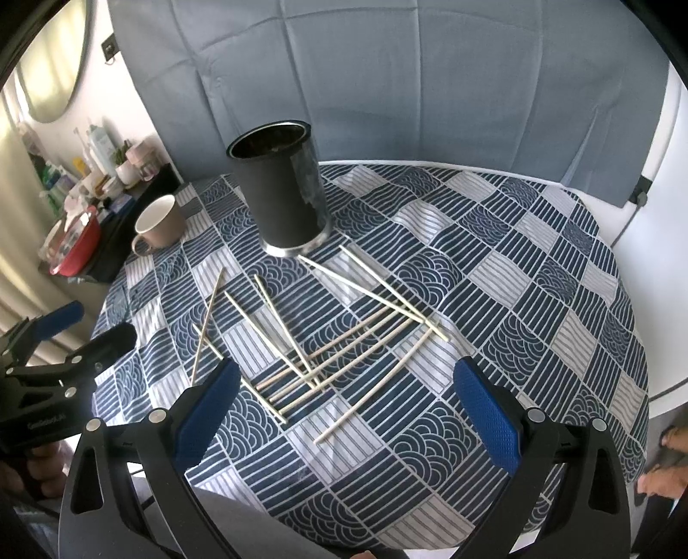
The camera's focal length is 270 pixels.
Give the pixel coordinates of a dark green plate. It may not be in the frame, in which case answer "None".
None

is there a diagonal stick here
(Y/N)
Y

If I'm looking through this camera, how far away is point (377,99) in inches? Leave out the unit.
14.4

